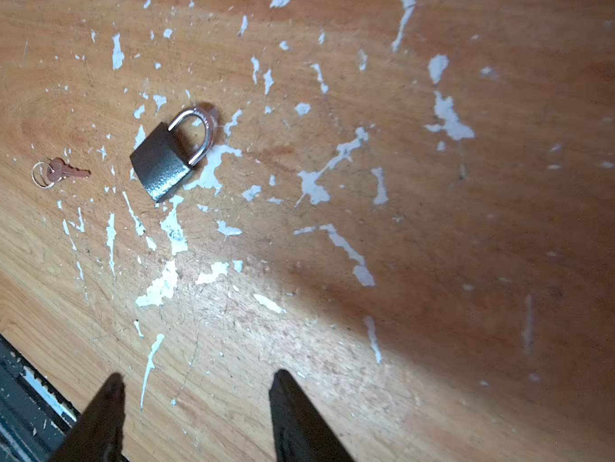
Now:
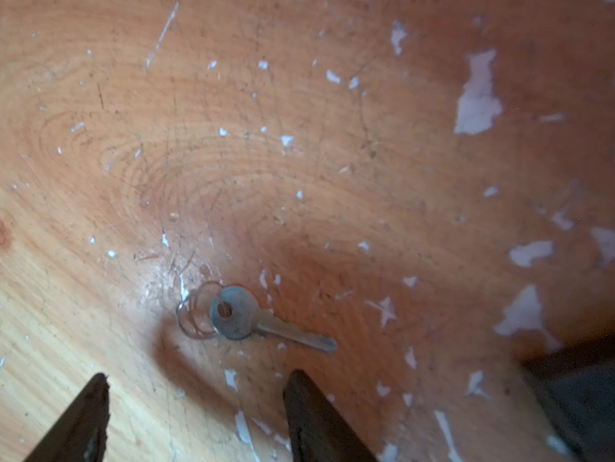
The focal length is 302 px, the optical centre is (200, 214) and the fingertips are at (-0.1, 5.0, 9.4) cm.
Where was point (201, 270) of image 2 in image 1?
[45, 156]
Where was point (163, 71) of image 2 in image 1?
[25, 68]
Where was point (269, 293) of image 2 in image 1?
[68, 158]
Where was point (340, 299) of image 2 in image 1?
[89, 152]
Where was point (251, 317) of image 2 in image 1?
[60, 170]
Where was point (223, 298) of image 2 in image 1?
[53, 166]
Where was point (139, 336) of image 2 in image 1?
[28, 197]
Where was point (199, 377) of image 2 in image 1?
[49, 208]
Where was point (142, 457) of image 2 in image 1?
[33, 259]
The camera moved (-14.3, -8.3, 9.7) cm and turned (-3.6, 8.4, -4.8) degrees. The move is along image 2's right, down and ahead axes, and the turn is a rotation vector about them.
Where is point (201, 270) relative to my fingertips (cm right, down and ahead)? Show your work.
Same point in image 1: (45, 156)
Lens distortion: small
Without the rotation = (45, 156) rotated by (3.6, -8.4, 4.8) degrees = (-12, 113)
Parallax in x = -12 - 201 = -213 px
Pixels from centre = -12 - 200 = -212 px
Depth = (focal length × move right - pixels from centre × move ahead) / parallax = (302 × (-14.3) - (-212) × 9.7) / (-213) = (-4318.6 - (-2056.4)) / (-213) = -2262.2 / (-213) = 10.6 cm
Right of the camera ≈ 0.0 cm
Down from the camera ≈ 1.8 cm
Offset = (right, down, depth) - fingertips = (0.0, 1.8, 10.6) - (-0.1, 5.0, 9.4) = (0.1, -3.2, 1.2) cm
If I closed now, would that point be between the fingertips? no
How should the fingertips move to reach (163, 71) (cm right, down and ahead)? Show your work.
Same point in image 1: (25, 68)
Lens distortion: small
Without the rotation = (25, 68) rotated by (3.6, -8.4, 4.8) degrees = (-32, 8)
Parallax in x = -32 - 163 = -195 px
Pixels from centre = -32 - 200 = -232 px
Depth = (focal length × move right - pixels from centre × move ahead) / parallax = (302 × (-14.3) - (-232) × 9.7) / (-195) = (-4318.6 - (-2250.4)) / (-195) = -2068.2 / (-195) = 10.6 cm
Right of the camera ≈ -1.3 cm
Down from the camera ≈ -4.7 cm
Offset = (right, down, depth) - fingertips = (-1.3, -4.7, 10.6) - (-0.1, 5.0, 9.4) = (-1.2, -9.7, 1.2) cm
If I closed now, would that point be between the fingertips? no
